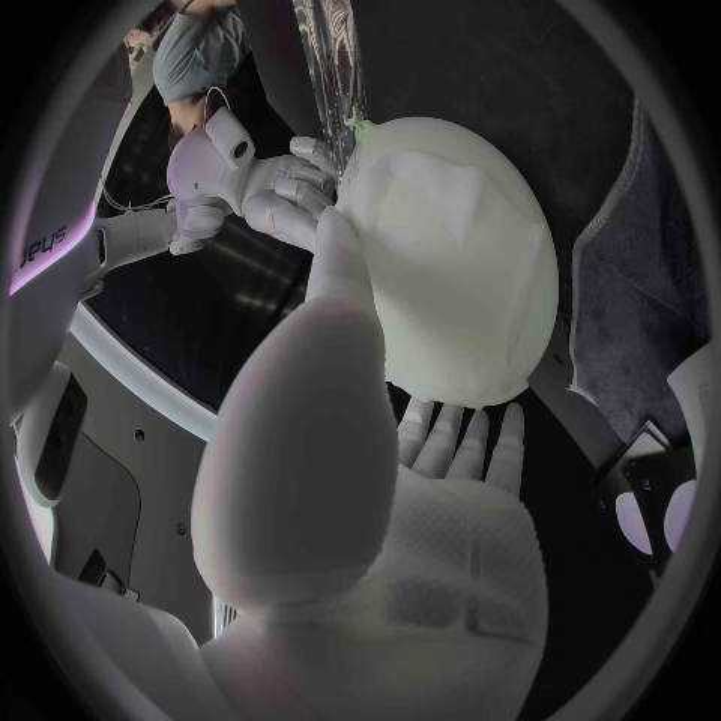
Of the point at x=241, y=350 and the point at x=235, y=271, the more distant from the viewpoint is the point at x=241, y=350.
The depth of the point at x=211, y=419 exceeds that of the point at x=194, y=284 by 35.5 cm.
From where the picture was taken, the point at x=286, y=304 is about 108.6 cm away.
